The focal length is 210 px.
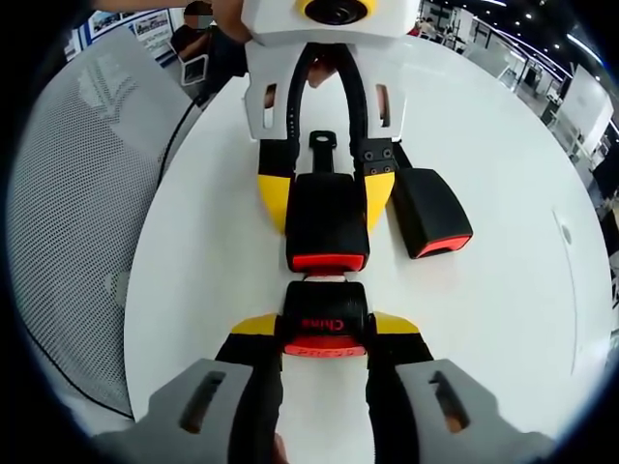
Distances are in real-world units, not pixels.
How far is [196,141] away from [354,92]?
0.217 m

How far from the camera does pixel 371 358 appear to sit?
0.252ft

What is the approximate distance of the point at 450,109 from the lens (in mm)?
253

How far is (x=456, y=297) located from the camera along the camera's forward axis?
12.5cm

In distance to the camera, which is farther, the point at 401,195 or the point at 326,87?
the point at 326,87

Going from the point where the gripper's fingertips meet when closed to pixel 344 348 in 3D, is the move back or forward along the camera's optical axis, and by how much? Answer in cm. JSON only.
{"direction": "back", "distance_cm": 2.8}

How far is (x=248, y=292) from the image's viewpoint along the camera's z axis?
13.3 cm

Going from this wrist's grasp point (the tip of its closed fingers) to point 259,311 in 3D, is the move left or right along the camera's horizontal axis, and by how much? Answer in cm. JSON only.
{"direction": "left", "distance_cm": 4.2}

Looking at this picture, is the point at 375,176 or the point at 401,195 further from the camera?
the point at 401,195

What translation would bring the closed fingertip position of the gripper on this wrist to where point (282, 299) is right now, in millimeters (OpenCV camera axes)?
(-26, -16, 5)

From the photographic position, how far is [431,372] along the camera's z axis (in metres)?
0.049

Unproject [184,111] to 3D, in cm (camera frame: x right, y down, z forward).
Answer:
(-20.0, -18.1, 22.5)

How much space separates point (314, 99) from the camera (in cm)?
25.0

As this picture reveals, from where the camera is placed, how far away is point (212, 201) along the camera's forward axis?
0.170m

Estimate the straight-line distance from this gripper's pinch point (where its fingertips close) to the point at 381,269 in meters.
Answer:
0.056

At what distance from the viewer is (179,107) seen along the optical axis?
8.39 inches

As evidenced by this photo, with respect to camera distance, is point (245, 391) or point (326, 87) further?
point (326, 87)

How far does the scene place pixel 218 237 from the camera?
0.502ft

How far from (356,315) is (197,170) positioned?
20.7cm

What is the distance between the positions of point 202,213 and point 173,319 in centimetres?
9.6

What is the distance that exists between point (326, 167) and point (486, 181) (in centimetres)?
19.7

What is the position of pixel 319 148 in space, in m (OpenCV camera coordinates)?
(0.004, -0.078, 0.183)

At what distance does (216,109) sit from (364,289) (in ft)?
1.061

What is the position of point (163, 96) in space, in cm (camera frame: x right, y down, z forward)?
(-21.2, -18.8, 17.9)

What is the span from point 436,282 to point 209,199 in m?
0.205

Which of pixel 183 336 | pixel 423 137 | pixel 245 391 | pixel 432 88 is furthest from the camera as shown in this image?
pixel 432 88

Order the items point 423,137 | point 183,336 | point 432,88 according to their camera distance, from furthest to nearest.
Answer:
point 432,88 → point 423,137 → point 183,336
